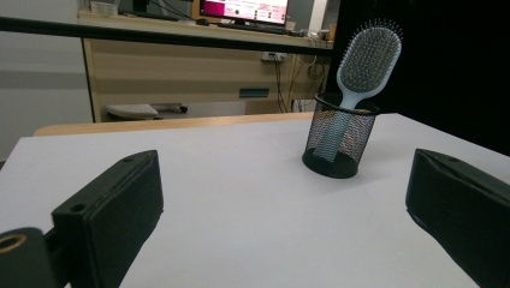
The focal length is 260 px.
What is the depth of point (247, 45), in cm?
119.2
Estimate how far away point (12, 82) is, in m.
1.060
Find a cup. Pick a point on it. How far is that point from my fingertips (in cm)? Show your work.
Where the fingertips would meet: pixel (277, 161), depth ≈ 11.4 cm
Cup: pixel (341, 129), depth ≈ 33.2 cm
Forward = object depth - fingertip depth = 33.2 - 11.4 = 21.8 cm
Right of the fingertips ≈ 9.9 cm
Down from the fingertips ≈ -2.7 cm
Distance = √(forward² + right² + down²) = √(21.8² + 9.9² + (-2.7)²) = 24.1 cm
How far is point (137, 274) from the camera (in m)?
0.192
